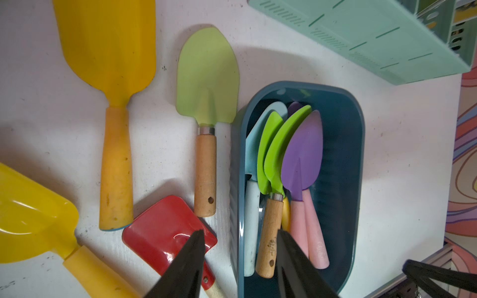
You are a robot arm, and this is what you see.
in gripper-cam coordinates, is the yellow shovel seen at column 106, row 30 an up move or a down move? Looks like up.
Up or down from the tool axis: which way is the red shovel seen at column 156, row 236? To aim directly at the red shovel seen at column 156, row 236, the end effector must shift, in its own frame, down.
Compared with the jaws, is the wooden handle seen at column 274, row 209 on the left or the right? I'm going with right.
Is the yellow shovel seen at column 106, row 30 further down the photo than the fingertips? Nope.
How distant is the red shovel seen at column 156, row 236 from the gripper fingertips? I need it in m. I'd put it at 0.129 m.
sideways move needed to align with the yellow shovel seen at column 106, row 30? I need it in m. Maybe 0.116 m to the left.
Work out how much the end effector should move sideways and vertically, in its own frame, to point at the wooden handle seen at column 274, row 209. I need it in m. The gripper should go 0.044 m to the right and 0.070 m down.
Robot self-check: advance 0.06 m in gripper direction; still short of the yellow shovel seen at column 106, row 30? yep
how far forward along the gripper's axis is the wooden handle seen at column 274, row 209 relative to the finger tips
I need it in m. Roughly 0.089 m ahead of the tips.
